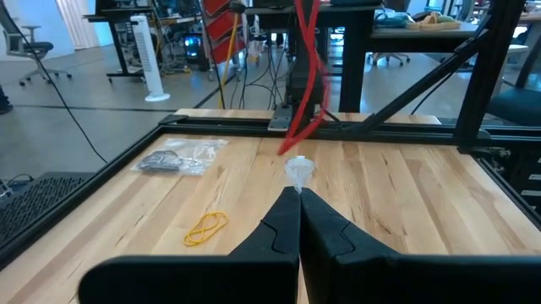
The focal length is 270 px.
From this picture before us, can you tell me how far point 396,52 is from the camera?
0.91m

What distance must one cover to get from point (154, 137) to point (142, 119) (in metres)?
2.61

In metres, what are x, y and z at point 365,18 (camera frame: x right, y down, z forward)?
(0.295, -0.438, 0.868)

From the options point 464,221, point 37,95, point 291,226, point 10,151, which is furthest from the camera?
point 37,95

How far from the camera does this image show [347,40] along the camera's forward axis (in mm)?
909

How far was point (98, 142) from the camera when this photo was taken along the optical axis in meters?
2.55

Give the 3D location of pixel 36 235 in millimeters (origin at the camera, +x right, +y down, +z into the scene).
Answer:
(-357, 121, 409)

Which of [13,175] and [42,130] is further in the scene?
[42,130]

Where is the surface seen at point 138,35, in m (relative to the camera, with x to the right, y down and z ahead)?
(-1.591, -1.419, 3.205)

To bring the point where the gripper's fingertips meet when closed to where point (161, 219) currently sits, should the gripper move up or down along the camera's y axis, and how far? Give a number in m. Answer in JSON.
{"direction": "down", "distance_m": 0.084}

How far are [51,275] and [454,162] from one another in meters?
0.70

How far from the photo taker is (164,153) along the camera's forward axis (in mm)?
624

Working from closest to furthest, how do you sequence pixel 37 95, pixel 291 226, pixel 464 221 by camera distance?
pixel 291 226
pixel 464 221
pixel 37 95

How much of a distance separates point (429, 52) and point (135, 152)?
35.94 inches

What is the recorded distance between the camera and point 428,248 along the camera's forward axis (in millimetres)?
367

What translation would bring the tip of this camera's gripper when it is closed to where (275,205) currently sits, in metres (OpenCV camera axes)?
(-0.009, -0.003, -0.023)

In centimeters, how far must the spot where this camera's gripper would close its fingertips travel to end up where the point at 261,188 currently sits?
39.5

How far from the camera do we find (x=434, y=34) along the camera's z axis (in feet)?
2.75

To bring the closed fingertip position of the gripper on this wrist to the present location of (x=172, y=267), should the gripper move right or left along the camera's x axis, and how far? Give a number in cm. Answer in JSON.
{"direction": "left", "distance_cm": 2.3}

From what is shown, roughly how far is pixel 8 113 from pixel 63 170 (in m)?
2.12

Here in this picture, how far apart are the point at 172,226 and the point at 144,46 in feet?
11.36

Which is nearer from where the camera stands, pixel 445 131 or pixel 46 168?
pixel 445 131

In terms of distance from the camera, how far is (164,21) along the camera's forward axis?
4.47 metres

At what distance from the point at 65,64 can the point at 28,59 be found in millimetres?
571

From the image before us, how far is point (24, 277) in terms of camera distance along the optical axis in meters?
0.35

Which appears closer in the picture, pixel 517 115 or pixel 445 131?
pixel 445 131

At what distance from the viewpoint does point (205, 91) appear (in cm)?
384.8
